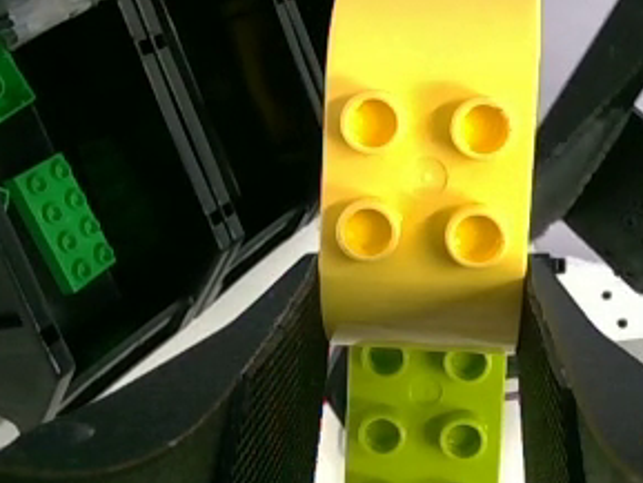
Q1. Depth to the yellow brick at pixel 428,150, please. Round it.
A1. Approximately 13 cm.

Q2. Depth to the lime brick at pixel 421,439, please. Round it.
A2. Approximately 15 cm.

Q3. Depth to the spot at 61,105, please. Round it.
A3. Approximately 46 cm.

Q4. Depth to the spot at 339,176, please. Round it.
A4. Approximately 13 cm.

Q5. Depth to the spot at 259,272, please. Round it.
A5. Approximately 60 cm.

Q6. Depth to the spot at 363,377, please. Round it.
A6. Approximately 15 cm.

